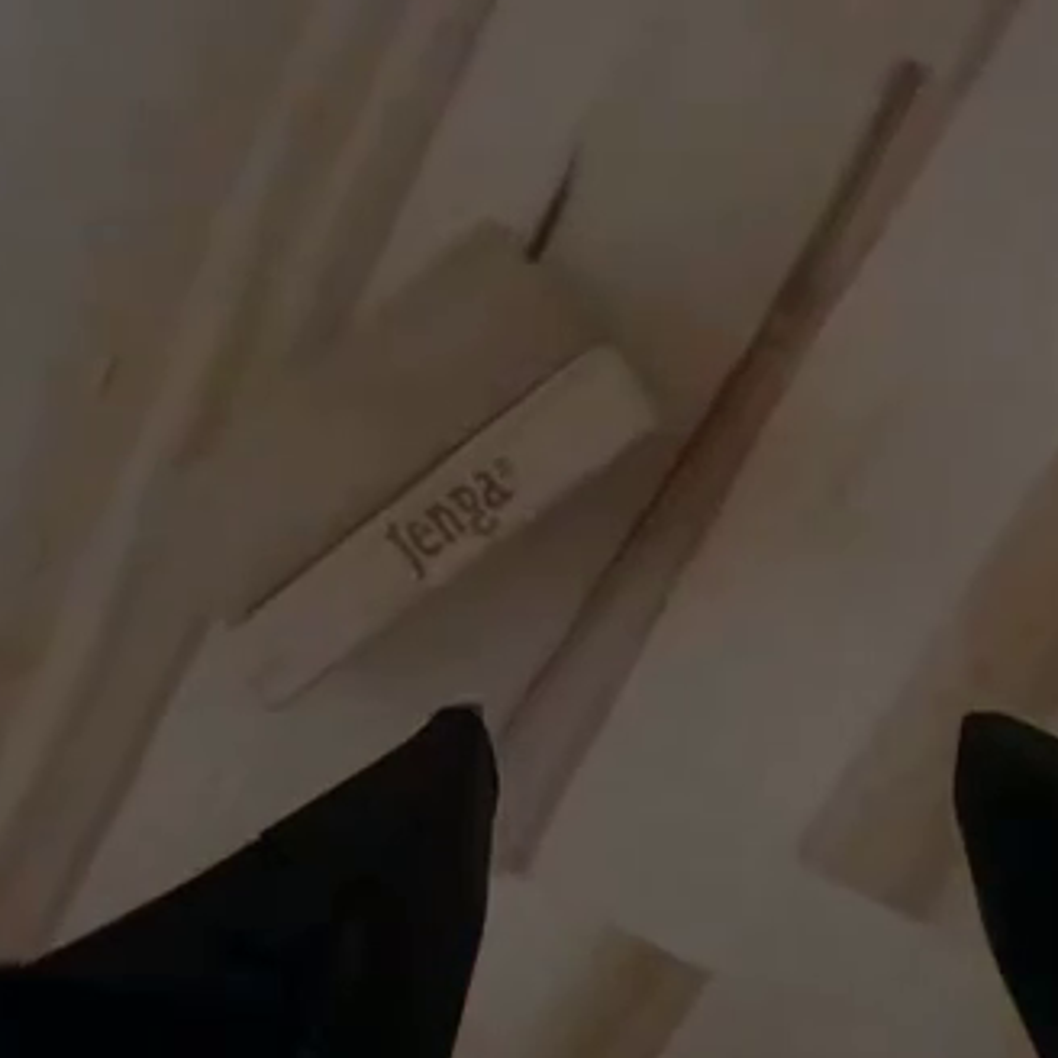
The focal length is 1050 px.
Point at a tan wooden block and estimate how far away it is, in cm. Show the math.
Position in the image: (437, 530)
Endpoints: (238, 676), (633, 380)
Apparent span = sqrt((633 - 238)^2 + (676 - 380)^2) = 494 px
Real span ≈ 7.9 cm
Distance = focal length * real span / apparent span = 1050 * 7.9 / 494 = 16.8 cm
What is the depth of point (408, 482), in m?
0.161
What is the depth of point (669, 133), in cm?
16.4
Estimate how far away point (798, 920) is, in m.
0.197
